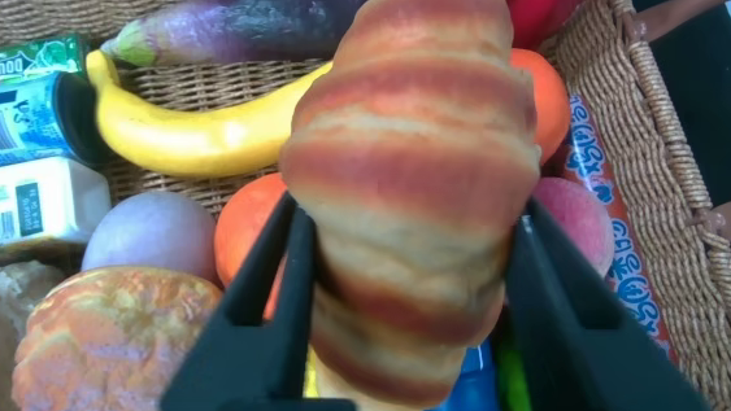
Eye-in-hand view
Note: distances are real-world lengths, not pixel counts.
The distance separating point x=717, y=354 and point x=618, y=272 is roughly 57 mm.
In terms of distance to the camera, between point x=501, y=409 and point x=618, y=272 the larger belongs to point x=618, y=272.
Point x=186, y=250 has a depth from the camera of 192 mm.
The estimated distance from point x=214, y=86 to point x=186, y=250 is 124 mm.
In camera coordinates, point x=214, y=86 has a depth of 269 mm.
